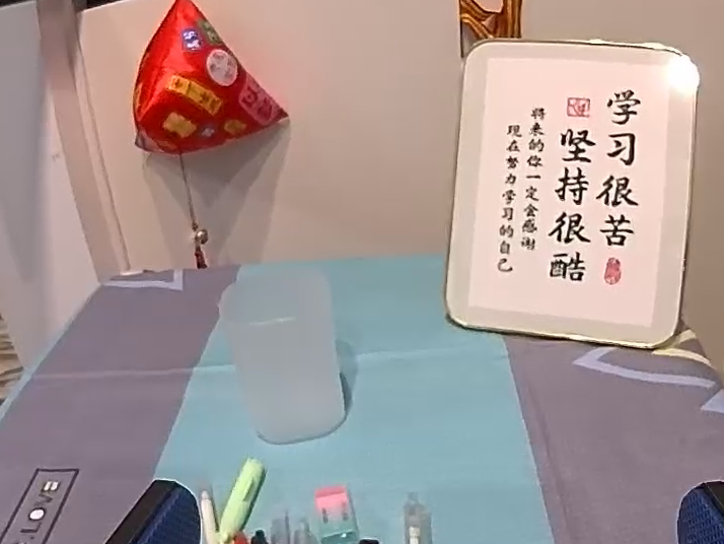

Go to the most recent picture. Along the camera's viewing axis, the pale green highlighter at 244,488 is 353 mm out.
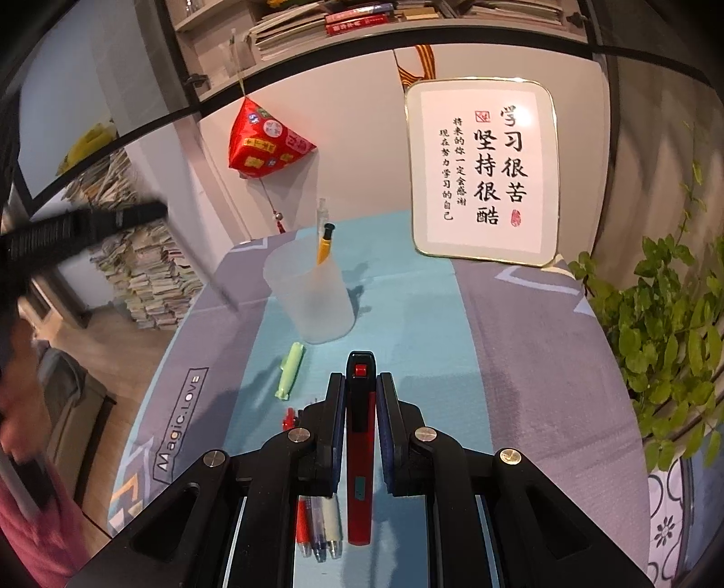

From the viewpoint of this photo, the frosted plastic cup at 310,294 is 254 mm away.
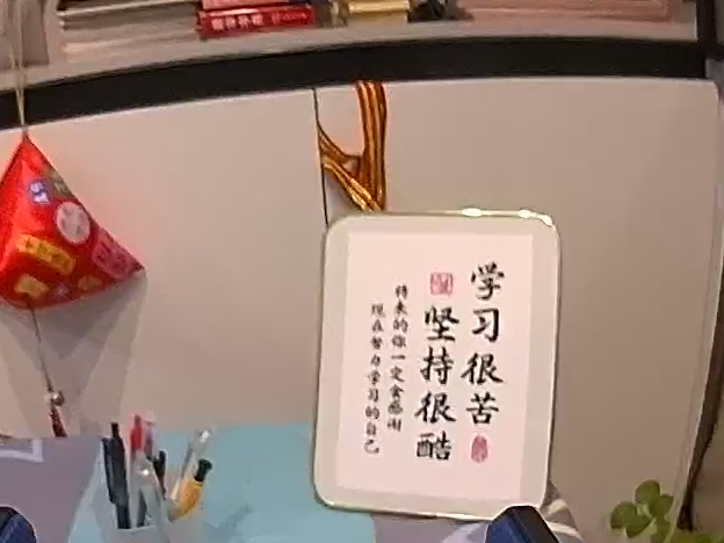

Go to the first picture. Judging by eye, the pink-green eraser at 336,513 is 340 mm from the camera.
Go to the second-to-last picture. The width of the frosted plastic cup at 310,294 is 67 mm.
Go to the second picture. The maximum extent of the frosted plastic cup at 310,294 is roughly 116 mm.
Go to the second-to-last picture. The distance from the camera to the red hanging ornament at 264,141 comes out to 471 mm.
